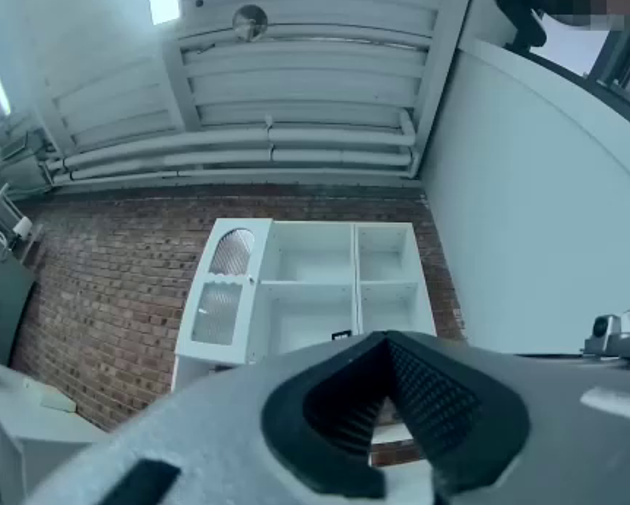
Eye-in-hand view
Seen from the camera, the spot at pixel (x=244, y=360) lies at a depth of 0.8m.
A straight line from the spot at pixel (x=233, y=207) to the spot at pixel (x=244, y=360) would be 1.2m long.
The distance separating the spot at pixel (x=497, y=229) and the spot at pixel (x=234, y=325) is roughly 1.2m.
